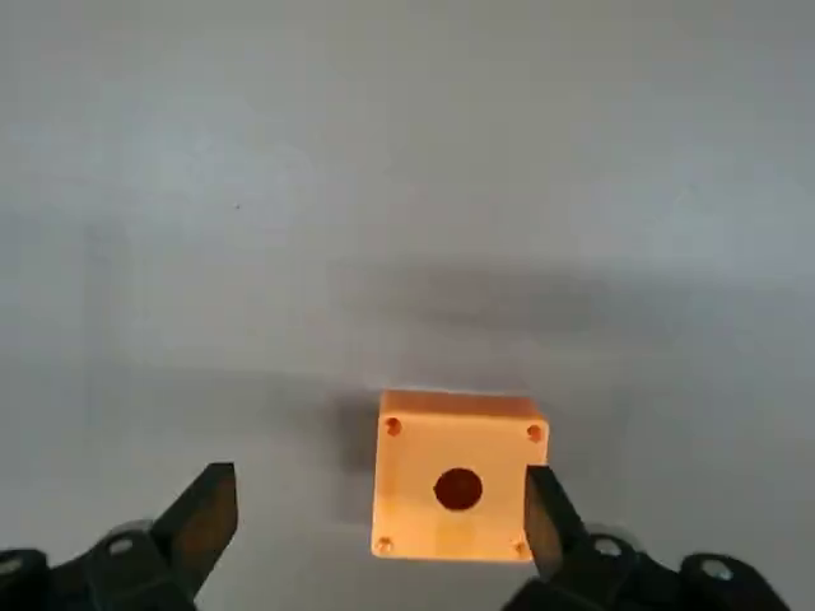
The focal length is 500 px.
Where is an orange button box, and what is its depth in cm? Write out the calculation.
Pixel: (459, 476)
Edges: (455, 559), (465, 394)
Apparent size = √((465 - 455)² + (559 - 394)²) = 165 px
Physical size ≈ 7.5 cm
Depth = focal length · physical size / apparent size = 500 · 7.5 / 165 = 22.7 cm
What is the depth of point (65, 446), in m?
0.245
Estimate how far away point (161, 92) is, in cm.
22.2
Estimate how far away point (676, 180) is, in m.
0.236
